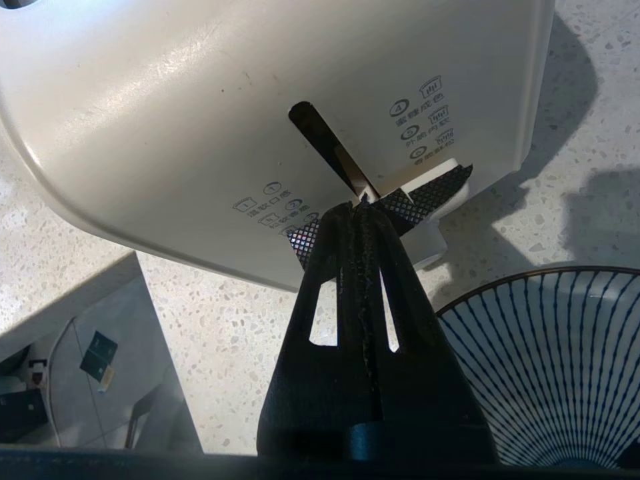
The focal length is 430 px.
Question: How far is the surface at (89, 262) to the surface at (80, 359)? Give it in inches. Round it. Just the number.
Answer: 50

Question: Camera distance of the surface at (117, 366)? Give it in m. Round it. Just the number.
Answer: 1.28

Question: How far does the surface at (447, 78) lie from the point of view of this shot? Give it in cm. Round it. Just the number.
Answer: 10

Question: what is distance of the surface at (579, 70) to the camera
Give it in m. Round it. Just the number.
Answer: 0.21

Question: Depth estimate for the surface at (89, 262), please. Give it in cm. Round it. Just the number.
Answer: 29

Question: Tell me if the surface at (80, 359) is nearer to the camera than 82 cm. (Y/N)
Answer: N.

